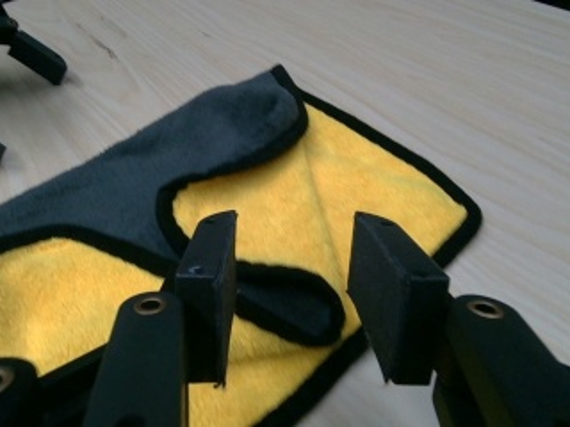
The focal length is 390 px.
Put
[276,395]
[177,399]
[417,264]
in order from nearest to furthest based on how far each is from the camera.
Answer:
[177,399] < [417,264] < [276,395]

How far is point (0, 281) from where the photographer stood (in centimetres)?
16.9

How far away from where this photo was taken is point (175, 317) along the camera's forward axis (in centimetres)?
6.5

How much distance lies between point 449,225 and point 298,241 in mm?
80

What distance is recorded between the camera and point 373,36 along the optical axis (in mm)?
334

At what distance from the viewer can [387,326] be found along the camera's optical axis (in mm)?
82

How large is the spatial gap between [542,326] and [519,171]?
0.318 ft

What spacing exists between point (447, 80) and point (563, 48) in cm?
10.5

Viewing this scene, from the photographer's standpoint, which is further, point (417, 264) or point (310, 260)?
point (310, 260)

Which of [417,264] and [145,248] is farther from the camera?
[145,248]

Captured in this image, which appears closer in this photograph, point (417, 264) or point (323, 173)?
point (417, 264)

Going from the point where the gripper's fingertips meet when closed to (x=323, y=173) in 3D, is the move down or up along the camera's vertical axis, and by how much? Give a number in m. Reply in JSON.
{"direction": "up", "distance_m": 0.032}

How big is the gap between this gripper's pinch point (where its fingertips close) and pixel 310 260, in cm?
8.4

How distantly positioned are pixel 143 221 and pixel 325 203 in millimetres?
100

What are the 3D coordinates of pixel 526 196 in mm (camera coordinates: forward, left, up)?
(224, -133, 9)

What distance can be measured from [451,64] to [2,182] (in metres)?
0.331

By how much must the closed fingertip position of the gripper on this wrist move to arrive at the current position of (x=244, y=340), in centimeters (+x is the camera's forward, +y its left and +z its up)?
(4.8, 1.7, -4.5)

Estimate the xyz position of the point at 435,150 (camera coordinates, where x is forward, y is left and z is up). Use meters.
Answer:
(0.247, -0.093, 0.039)

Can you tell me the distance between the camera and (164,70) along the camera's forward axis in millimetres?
308

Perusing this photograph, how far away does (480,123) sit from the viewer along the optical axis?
26.3 centimetres

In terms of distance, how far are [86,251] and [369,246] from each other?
157mm

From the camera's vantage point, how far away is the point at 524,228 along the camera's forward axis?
8.29 inches

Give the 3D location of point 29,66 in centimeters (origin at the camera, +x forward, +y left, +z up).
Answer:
(28.8, 20.2, 11.6)

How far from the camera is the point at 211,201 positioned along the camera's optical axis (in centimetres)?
21.4

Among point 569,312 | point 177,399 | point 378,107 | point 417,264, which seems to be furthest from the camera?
point 378,107

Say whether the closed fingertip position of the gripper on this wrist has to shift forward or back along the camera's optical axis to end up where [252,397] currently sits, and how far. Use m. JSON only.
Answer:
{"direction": "forward", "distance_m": 0.042}

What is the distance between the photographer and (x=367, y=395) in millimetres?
159
